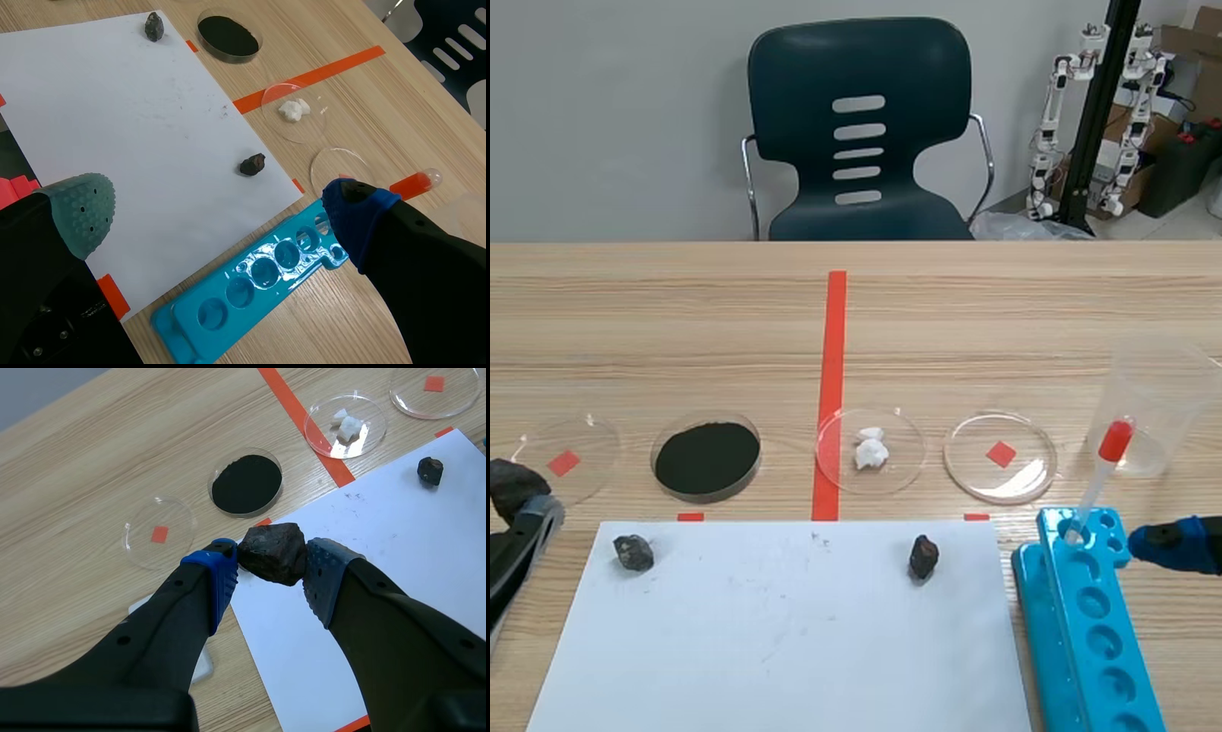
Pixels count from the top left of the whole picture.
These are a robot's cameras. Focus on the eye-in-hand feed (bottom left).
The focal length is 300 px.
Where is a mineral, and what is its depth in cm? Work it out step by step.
Position in the image: (273, 552)
Opposite edges: (238, 554), (306, 554)
Size in pixels = 306 - 238 = 68 px
True size ~ 3.3 cm
Distance = focal length * true size / size in pixels = 300 * 3.3 / 68 = 14.6 cm
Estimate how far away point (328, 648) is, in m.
0.28
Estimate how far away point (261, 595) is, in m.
0.31
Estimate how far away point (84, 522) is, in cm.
39.7
